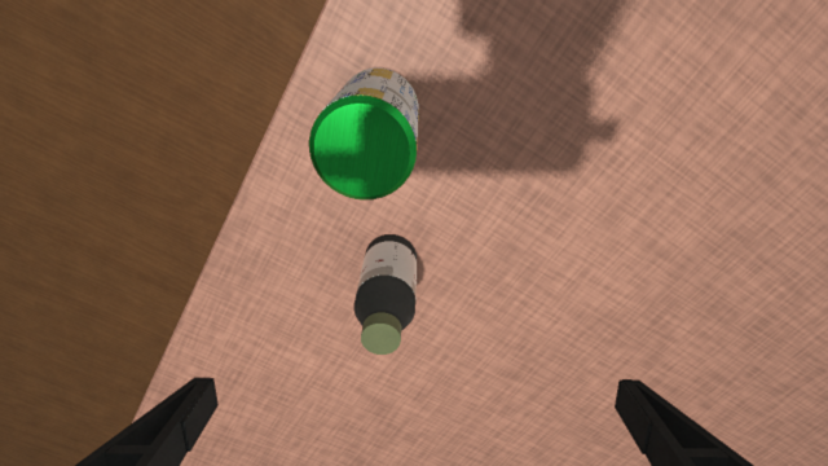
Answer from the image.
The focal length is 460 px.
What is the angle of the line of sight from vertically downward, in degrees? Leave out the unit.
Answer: 27
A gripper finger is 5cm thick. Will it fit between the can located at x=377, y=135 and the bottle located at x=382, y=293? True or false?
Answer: True
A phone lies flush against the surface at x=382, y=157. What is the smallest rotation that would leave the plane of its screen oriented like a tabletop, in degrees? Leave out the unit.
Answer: 0
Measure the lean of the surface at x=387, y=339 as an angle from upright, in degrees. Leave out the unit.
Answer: 90
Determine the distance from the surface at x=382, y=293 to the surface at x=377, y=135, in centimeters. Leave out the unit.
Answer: 14
